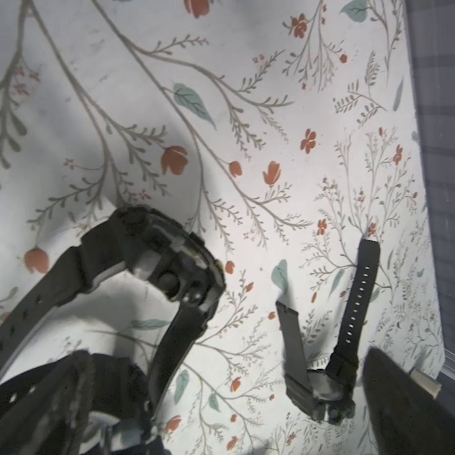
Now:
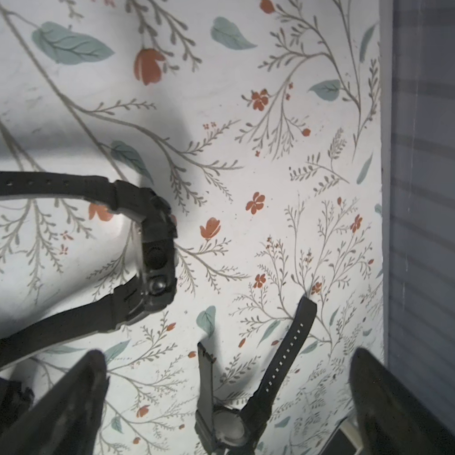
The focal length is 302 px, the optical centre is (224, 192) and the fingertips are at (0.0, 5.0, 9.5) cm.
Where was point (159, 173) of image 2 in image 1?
[220, 116]
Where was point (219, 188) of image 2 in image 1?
[275, 127]
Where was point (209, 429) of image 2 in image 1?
[306, 388]
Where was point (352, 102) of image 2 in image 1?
[379, 21]
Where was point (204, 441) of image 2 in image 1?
[302, 403]
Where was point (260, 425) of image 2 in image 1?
[350, 376]
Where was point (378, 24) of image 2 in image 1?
out of view
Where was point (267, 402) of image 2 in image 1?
[352, 353]
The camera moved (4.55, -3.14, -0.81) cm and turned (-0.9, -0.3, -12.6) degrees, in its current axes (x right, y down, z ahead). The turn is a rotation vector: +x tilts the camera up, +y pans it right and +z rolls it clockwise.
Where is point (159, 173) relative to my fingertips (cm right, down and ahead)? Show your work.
Same point in image 1: (220, 116)
Lens distortion: small
With the camera's turn undone = (220, 116) rotated by (0.9, 0.3, 12.6) degrees = (239, 112)
Shift in x = 239 - 159 = 80 px
Pixels from centre = 239 - 224 = 15 px
Depth = (focal length * move right - pixels from centre * move ahead) / shift = (302 * 4.55 - 15 * (-0.81)) / 80 = (1374.1 - (-12.15)) / 80 = 1386.25 / 80 = 17.3 cm
Right of the camera = (x - centre x) * depth / focal length = (159 - 224) * 17.3 / 302 = -3.7 cm
Down from the camera = (y - centre y) * depth / focal length = (173 - 192) * 17.3 / 302 = -1.1 cm
Offset = (right, down, depth) - fingertips = (-3.7, -1.1, 17.3) - (0.0, 5.0, 9.5) = (-3.7, -6.1, 7.8) cm
Between the fingers? no
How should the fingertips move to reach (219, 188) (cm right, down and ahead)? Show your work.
Same point in image 1: (275, 127)
Lens distortion: small
With the camera's turn undone = (275, 127) rotated by (0.9, 0.3, 12.6) degrees = (290, 135)
Shift in x = 290 - 219 = 71 px
Pixels from centre = 290 - 224 = 66 px
Depth = (focal length * move right - pixels from centre * move ahead) / shift = (302 * 4.55 - 66 * (-0.81)) / 71 = (1374.1 - (-53.46)) / 71 = 1427.56 / 71 = 20.1 cm
Right of the camera = (x - centre x) * depth / focal length = (219 - 224) * 20.1 / 302 = -0.3 cm
Down from the camera = (y - centre y) * depth / focal length = (188 - 192) * 20.1 / 302 = -0.3 cm
Offset = (right, down, depth) - fingertips = (-0.3, -0.3, 20.1) - (0.0, 5.0, 9.5) = (-0.3, -5.3, 10.6) cm
Between the fingers? no
